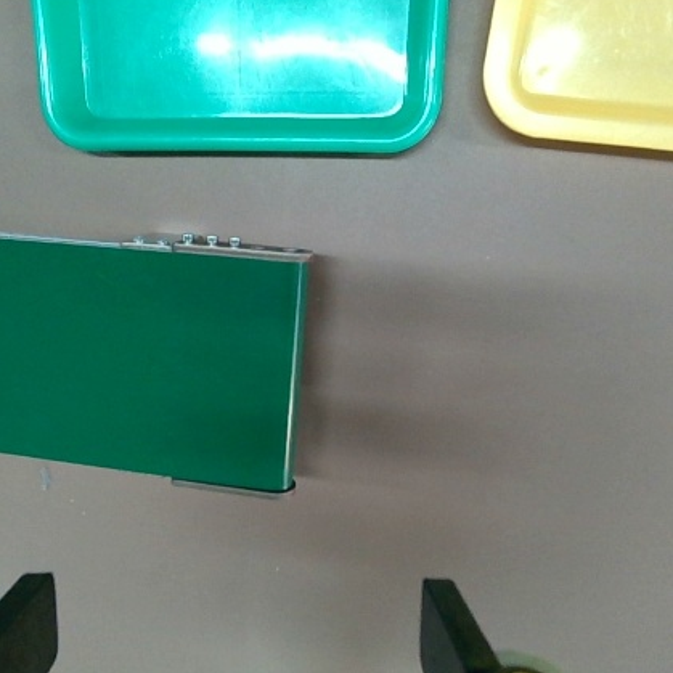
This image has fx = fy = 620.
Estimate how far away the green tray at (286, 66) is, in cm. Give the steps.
Physical span ≈ 25.1 cm
Edges: (39, 65), (442, 65)
Apparent span = 442 - 39 = 403 px
Distance from the camera = focal length × physical span / apparent span = 620 × 25.1 / 403 = 38.6 cm
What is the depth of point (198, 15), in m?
0.390
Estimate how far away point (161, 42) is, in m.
0.399
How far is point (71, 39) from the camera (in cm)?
40.1
